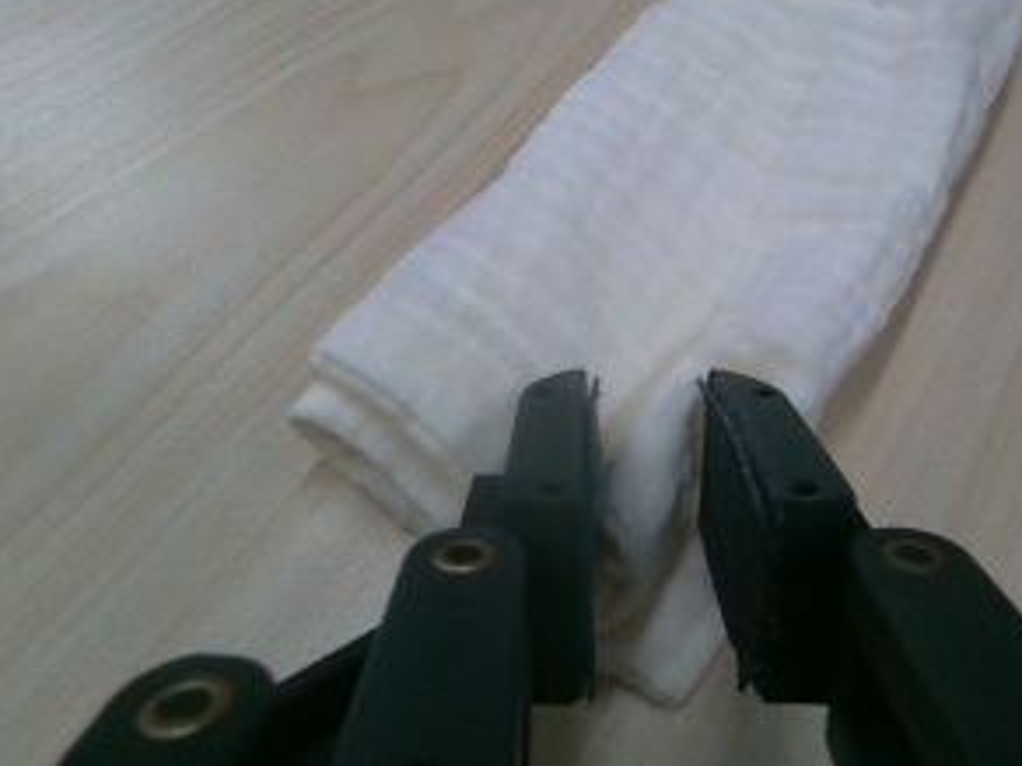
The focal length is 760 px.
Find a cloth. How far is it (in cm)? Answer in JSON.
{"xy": [691, 239], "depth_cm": 12.9}
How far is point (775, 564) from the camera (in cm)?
7.2
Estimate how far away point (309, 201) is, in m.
0.14
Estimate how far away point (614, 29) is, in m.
0.18
